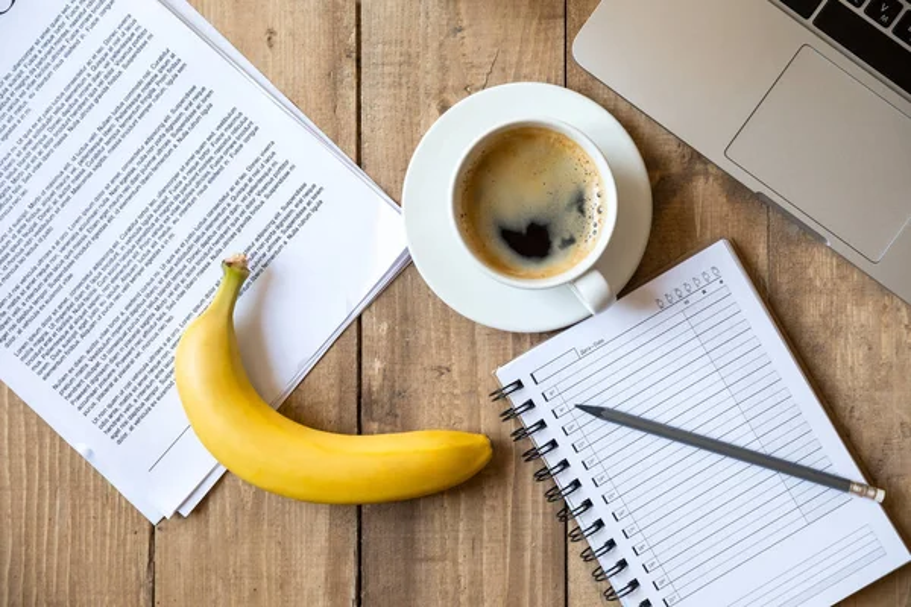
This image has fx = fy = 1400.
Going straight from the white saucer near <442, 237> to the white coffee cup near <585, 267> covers 0.091 meters.
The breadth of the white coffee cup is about 0.087 meters.
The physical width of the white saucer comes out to 0.140 meters.
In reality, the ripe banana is 0.041 meters wide.
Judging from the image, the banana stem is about 0.035 meters long.
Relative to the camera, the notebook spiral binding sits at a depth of 0.817 meters.
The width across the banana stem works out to 0.012 meters.
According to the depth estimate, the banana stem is 0.812 meters from the camera.
